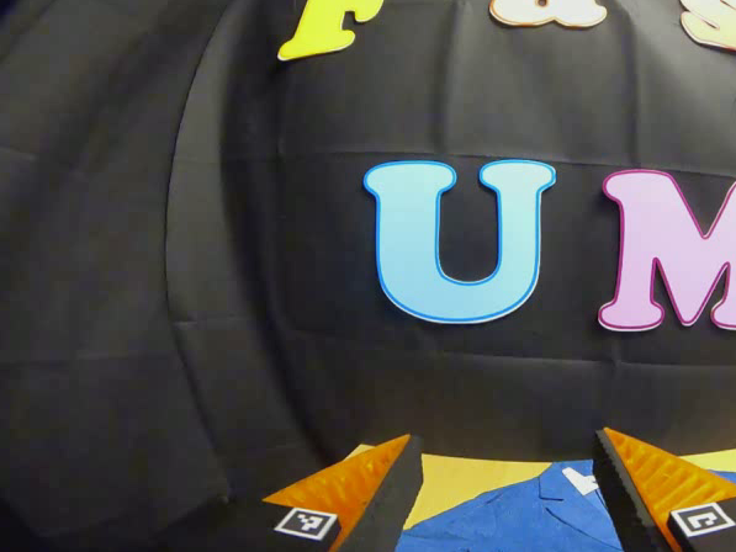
Which is closer to where the photo was taken from, the spot at column 620, row 86 or the spot at column 491, row 11?
spot at column 620, row 86
Which is closer to where the photo was taken from, the spot at column 674, row 477 or the spot at column 702, row 148?
spot at column 674, row 477
Which is closer to where the photo was taken from, the spot at column 338, row 42 or the spot at column 719, row 158?
spot at column 719, row 158
What's the camera depth reading for the spot at column 412, row 260 in centimetres? No need to be exact.
68
Determine the distance from the spot at column 702, row 148 to the spot at column 338, row 42. Give it in centimetres. No need to be exact.
77
